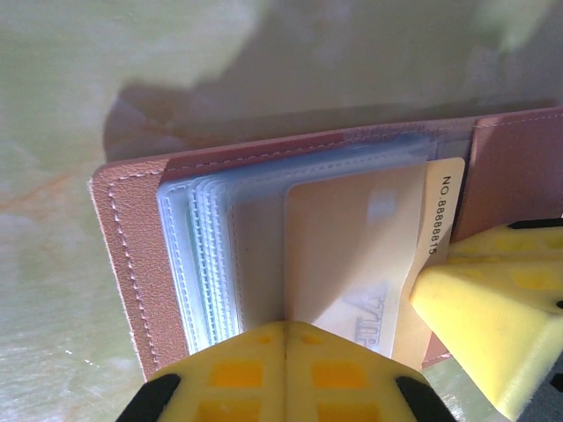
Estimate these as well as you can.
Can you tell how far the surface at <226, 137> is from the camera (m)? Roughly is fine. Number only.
0.08
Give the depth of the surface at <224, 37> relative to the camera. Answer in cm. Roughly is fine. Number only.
7
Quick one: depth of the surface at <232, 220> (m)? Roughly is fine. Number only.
0.07
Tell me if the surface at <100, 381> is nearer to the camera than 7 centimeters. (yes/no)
No.
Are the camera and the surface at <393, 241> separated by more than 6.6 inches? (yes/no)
No.
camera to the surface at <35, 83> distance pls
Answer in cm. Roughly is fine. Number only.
6
